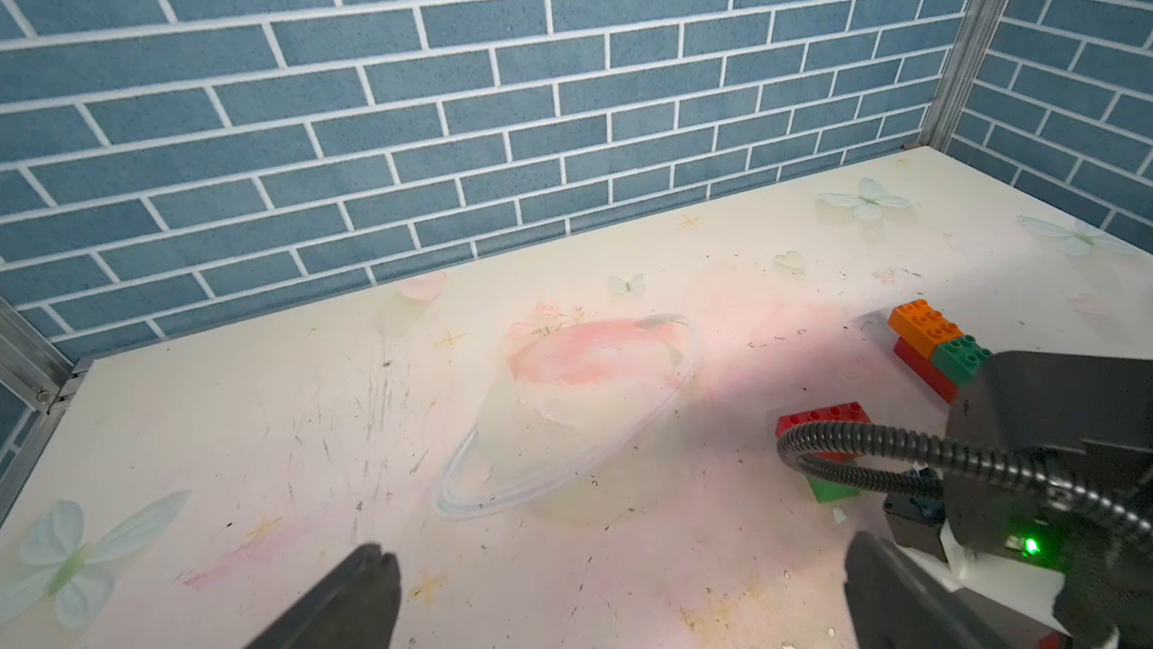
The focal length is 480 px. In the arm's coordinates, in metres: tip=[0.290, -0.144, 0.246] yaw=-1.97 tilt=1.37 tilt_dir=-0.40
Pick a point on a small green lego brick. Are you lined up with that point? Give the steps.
Small green lego brick: pixel (959, 357)
Where the gripper would land, going straight down: below the image
Offset right in the image ≈ 0.274 m
Offset up in the image ≈ 0.220 m
Image right, in the arm's axes = (cos(yaw), sin(yaw)) = (cos(-1.97), sin(-1.97)) = (-0.389, -0.921)
Image up, in the arm's axes = (-sin(yaw), cos(yaw)) = (0.921, -0.389)
Move = offset right × image right + offset up × image up = 0.274 × (-0.389, -0.921) + 0.220 × (0.921, -0.389) = (0.096, -0.338) m
Target = tip + move = (0.290, -0.144) + (0.096, -0.338) = (0.386, -0.482) m
Length of the move = √(0.096² + (-0.338)²) = 0.351 m
Lined up (within 0.02 m)? 0.351 ≥ 0.02, so no
